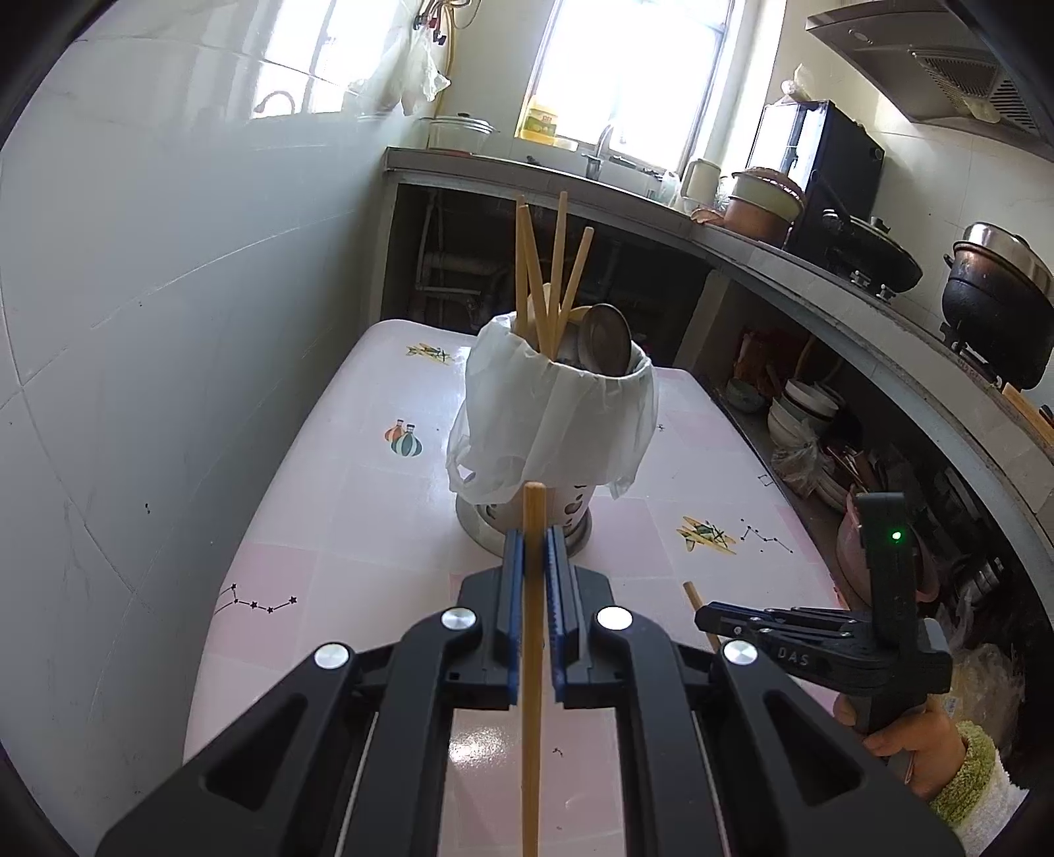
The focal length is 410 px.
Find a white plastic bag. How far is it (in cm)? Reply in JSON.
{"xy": [535, 418], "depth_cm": 22.7}
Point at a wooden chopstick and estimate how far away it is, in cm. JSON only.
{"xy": [535, 516], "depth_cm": 11.8}
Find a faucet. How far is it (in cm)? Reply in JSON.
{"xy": [594, 162], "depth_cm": 127.1}
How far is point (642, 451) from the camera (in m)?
0.266
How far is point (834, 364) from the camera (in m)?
1.018
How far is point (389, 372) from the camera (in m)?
0.484
